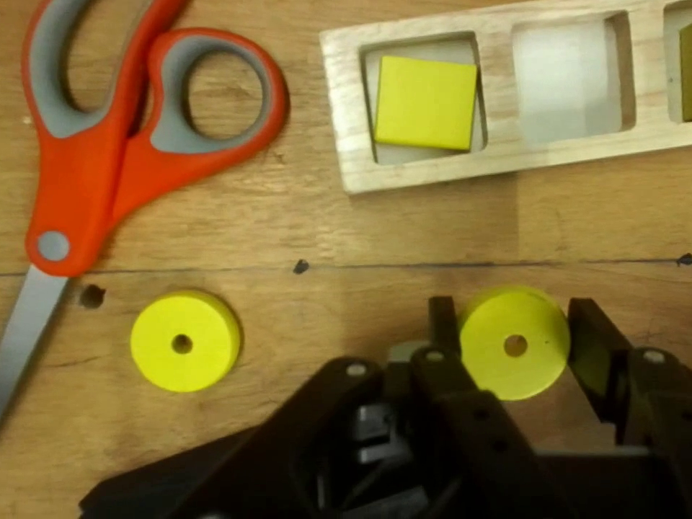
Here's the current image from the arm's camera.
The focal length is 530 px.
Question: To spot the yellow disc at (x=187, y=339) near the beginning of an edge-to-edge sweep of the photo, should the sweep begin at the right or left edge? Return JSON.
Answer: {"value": "left"}

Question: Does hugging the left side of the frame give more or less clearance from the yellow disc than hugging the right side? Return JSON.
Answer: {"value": "less"}

